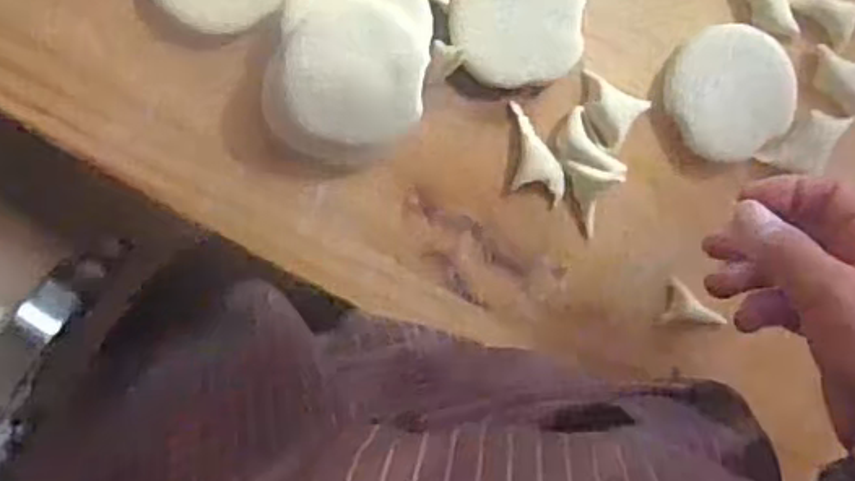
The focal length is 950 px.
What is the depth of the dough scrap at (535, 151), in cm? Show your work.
Edges: (515, 101), (516, 193)
Real size ≈ 4.9 cm
Apparent size = √((516 - 515)² + (193 - 101)²) = 92 px
Distance = focal length × real size / apparent size = 950 × 4.9 / 92 = 50.6 cm
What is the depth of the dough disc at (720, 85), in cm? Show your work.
Edges: (729, 22), (728, 165)
Real size ≈ 7.7 cm
Apparent size = √((729 - 728)² + (165 - 22)²) = 143 px
Distance = focal length × real size / apparent size = 950 × 7.7 / 143 = 51.2 cm
